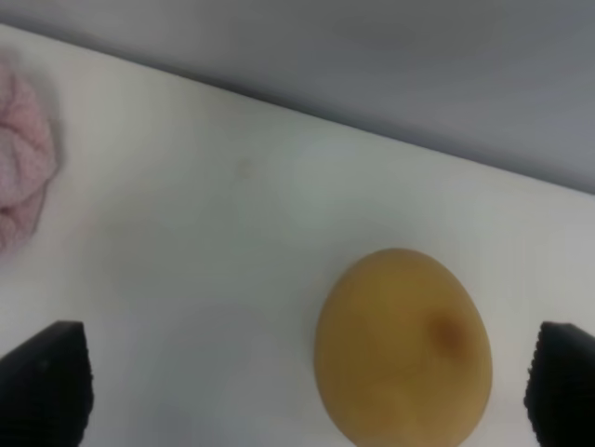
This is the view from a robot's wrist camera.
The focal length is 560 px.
**Question:** How far does the hand have to reach forward to get level with the egg seen at x=403, y=356 in mm? Format: JSON
**Answer:** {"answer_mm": 42}

**Question:** Must the end effector translate rightward to align with the egg seen at x=403, y=356? Format: JSON
**Answer:** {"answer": true}

